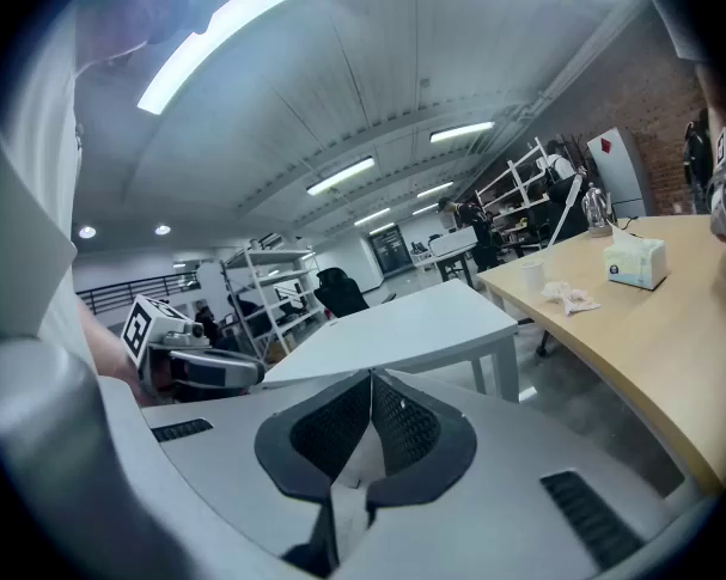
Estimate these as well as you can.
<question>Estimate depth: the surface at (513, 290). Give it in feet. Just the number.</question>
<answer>1.4</answer>
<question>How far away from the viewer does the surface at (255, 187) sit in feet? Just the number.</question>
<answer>8.2</answer>
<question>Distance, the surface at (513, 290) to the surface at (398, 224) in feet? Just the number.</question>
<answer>18.3</answer>
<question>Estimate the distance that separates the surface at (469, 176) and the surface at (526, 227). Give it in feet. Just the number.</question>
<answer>9.8</answer>
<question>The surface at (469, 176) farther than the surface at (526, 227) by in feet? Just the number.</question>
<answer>6.2</answer>
